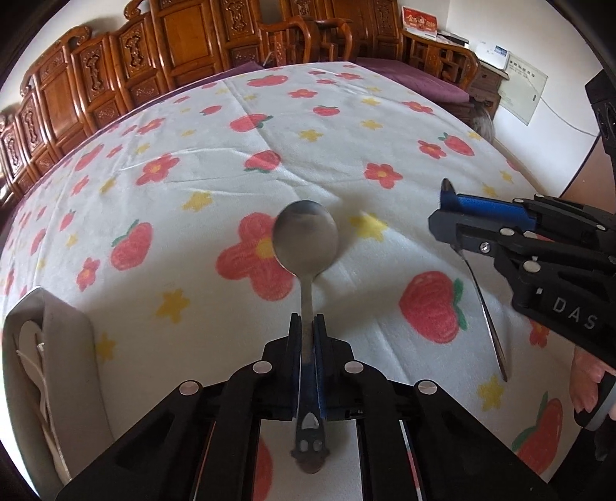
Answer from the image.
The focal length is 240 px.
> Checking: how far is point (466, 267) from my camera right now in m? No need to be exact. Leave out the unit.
0.15
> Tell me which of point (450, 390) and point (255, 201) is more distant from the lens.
point (255, 201)
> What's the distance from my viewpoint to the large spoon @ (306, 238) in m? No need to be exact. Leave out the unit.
0.15
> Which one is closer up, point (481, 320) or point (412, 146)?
point (481, 320)
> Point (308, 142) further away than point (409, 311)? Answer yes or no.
Yes.
